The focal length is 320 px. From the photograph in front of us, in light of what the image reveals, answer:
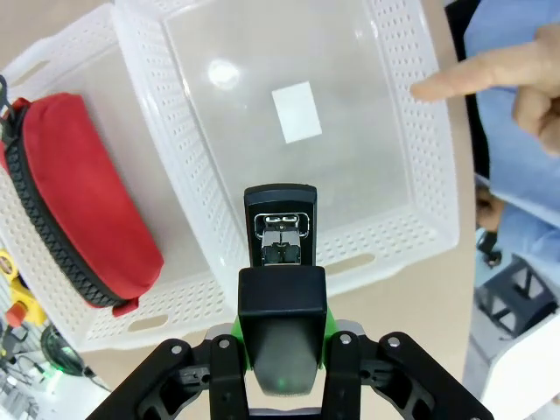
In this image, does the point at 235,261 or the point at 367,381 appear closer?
the point at 367,381

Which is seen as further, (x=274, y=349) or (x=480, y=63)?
(x=480, y=63)

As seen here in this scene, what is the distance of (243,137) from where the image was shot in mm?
290

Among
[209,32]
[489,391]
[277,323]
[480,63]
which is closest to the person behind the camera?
[277,323]

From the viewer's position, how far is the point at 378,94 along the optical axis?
10.97 inches

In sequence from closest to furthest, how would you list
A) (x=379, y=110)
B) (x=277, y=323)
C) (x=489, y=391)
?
(x=277, y=323) < (x=379, y=110) < (x=489, y=391)

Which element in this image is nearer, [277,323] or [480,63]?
[277,323]

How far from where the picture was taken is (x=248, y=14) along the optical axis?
0.798ft

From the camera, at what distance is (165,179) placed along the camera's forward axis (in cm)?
30.0

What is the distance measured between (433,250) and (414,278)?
0.117 m

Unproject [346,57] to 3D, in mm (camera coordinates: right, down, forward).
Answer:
(61, -147, 264)

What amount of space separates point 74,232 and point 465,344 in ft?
1.840

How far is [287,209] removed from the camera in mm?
131

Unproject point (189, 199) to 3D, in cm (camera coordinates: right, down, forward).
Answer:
(-6.9, -1.3, 23.3)

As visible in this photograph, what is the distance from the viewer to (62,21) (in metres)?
0.224

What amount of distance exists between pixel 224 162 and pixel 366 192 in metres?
0.146

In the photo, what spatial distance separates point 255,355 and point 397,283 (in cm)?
30.7

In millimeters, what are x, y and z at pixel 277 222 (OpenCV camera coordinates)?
(-1, 2, 133)

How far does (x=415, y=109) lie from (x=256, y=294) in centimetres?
23.6

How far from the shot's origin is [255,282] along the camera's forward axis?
95mm

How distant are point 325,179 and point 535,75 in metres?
0.219

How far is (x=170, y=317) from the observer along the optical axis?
0.993ft

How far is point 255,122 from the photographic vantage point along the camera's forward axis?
28.5cm
